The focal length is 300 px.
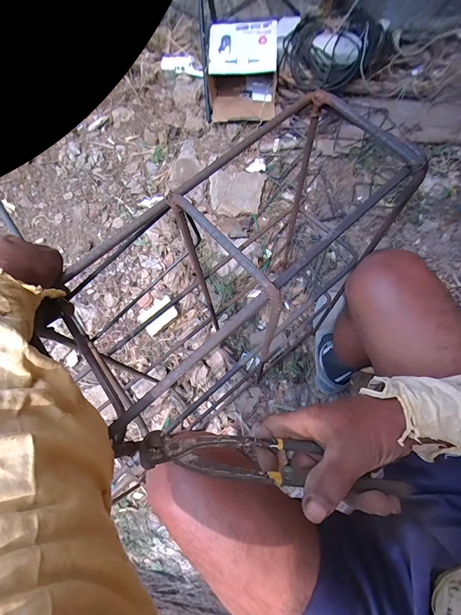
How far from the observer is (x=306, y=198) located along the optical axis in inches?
36.51

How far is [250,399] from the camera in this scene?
0.768 meters

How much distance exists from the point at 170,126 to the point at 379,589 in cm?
121.7

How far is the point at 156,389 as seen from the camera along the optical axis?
0.228 m

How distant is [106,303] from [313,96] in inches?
28.74

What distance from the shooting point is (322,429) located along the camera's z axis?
0.256 metres

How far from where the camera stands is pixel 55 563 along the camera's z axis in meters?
0.114

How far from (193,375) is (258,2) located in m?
1.356

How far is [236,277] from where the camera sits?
2.866ft

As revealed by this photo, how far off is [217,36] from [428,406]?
1.209 metres

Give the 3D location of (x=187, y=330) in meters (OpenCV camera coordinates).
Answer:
(-0.119, 0.064, 0.840)

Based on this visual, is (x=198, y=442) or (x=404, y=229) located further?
(x=404, y=229)

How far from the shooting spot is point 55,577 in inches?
4.44

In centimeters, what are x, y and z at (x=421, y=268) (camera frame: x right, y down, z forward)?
(22.1, -4.5, 34.9)

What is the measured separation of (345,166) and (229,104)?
454 mm

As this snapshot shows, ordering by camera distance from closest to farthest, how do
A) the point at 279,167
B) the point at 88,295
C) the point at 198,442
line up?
the point at 198,442 < the point at 88,295 < the point at 279,167

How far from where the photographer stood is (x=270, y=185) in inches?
37.46

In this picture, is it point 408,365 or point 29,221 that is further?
point 29,221

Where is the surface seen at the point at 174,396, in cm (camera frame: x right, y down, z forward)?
(-14.6, 23.0, 78.1)

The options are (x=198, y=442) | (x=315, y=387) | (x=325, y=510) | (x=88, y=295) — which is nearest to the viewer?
(x=325, y=510)

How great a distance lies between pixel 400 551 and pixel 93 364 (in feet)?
1.316

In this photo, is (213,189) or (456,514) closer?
(456,514)

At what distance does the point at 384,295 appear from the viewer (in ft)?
1.156
